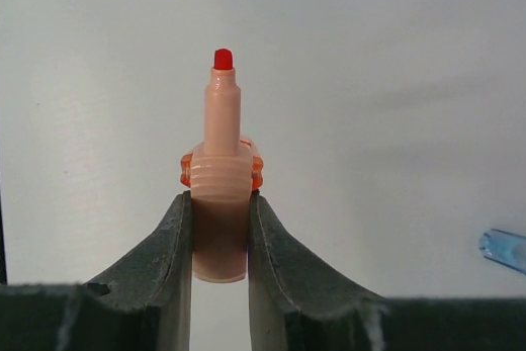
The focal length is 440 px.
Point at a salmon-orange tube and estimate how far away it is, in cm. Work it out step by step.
Pixel: (221, 185)
Opposite edges: (215, 282), (227, 50)
Size in pixels = sqrt((227 - 215)**2 + (282 - 50)**2) = 232 px
Real size ~ 7.3 cm
Depth = focal length * real size / size in pixels = 440 * 7.3 / 232 = 13.8 cm
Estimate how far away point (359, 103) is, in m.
0.308
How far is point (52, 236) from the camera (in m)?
0.308
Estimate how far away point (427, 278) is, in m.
0.282
